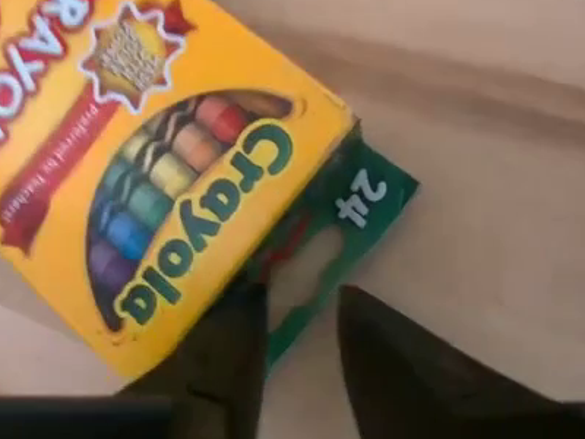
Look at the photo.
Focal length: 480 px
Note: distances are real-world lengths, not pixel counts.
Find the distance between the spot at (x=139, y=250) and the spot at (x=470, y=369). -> ~5.9 cm
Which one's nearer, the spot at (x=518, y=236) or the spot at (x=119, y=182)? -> The spot at (x=119, y=182)
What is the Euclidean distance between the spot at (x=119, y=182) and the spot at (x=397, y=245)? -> ~6.4 cm
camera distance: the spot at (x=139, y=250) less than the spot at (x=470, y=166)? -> Yes
